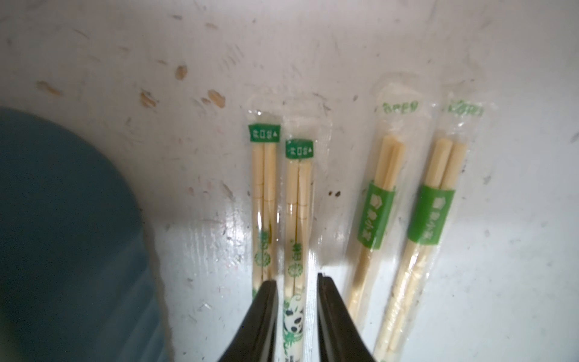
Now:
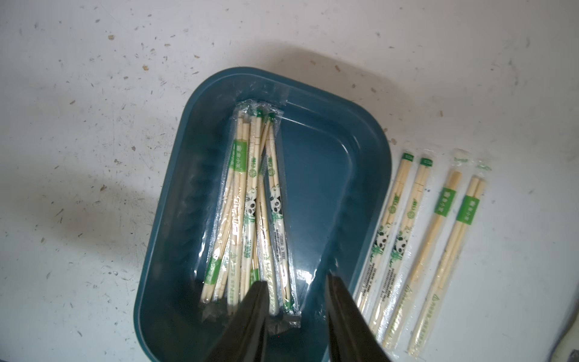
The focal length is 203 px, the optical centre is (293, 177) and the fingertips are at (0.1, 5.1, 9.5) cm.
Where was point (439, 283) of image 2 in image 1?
[388, 342]
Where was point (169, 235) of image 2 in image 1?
out of view
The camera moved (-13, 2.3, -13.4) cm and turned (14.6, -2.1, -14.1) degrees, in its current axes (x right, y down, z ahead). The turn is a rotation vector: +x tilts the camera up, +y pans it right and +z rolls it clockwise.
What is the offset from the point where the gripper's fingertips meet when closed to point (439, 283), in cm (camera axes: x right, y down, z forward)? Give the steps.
Match in image 1: (388, 342)
Lens distortion: small
Corrected for the turn = (388, 342) rotated by (-14.6, 2.1, 14.1) degrees = (364, 487)
Shift in y = 487 - 283 = 204 px
Pixels from centre = 487 - 177 = 310 px
Depth = (focal length × move down - pixels from centre × move ahead) / shift = (203 × 2.3 - 310 × (-13.4)) / 204 = (466.9 - (-4154)) / 204 = 4620.9 / 204 = 22.7 cm
Right of the camera ≈ 16.4 cm
Down from the camera ≈ 11.0 cm
From the fingertips = (right, down, depth) - fingertips = (16.4, 11.0, 22.7) - (0.1, 5.1, 9.5) = (16.3, 5.9, 13.2) cm
Is that point where the fingertips would close? no
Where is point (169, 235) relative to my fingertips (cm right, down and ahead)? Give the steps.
Match in image 1: out of view, so can't triangulate
Estimated depth ≈ 18.4 cm
Right of the camera ≈ -11.3 cm
Down from the camera ≈ 4.9 cm
From the fingertips = (right, down, depth) - fingertips = (-11.3, 4.9, 18.4) - (0.1, 5.1, 9.5) = (-11.4, -0.2, 8.9) cm
Is that point where the fingertips would close? no
